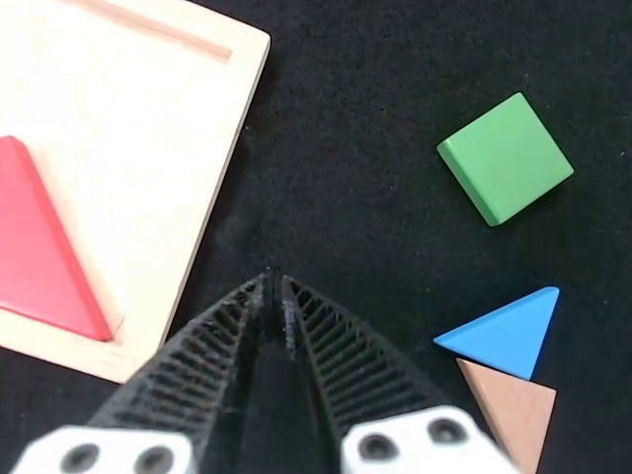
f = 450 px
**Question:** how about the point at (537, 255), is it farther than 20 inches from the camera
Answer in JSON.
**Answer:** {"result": false}

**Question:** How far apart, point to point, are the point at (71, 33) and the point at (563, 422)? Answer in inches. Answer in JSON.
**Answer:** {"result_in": 8.6}

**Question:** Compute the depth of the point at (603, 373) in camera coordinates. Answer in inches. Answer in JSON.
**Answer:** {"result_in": 6.5}

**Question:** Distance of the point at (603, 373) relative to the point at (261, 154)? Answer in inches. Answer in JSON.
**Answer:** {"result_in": 5.8}

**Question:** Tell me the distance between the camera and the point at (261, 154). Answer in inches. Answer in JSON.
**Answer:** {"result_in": 6.2}

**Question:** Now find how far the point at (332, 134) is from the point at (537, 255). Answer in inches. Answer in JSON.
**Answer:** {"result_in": 3.5}

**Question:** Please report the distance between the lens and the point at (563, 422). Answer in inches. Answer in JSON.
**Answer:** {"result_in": 6.3}

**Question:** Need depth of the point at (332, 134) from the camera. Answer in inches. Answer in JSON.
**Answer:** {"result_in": 6.4}

